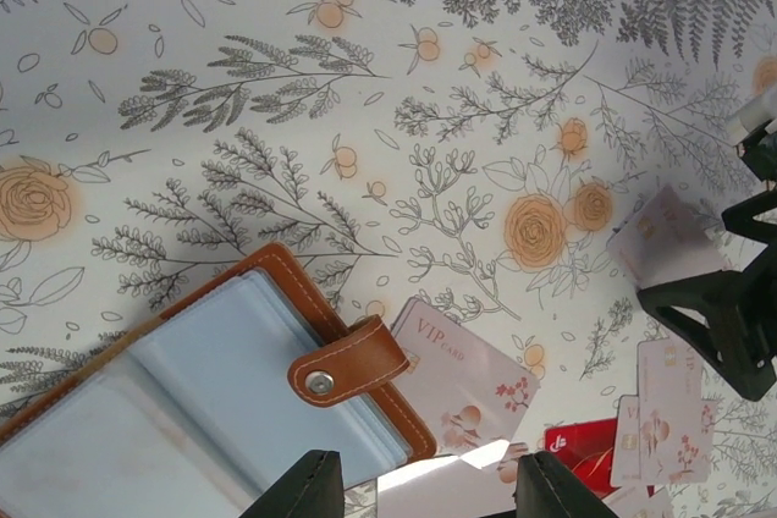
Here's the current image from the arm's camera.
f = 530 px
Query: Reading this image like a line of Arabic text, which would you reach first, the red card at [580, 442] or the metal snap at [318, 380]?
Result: the red card
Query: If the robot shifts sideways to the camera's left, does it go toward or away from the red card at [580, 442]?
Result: away from
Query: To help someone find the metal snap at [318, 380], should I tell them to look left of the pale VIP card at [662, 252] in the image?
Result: yes
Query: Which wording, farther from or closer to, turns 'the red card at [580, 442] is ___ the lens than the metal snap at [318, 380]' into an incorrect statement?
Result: closer to
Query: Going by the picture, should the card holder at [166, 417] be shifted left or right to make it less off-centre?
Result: right
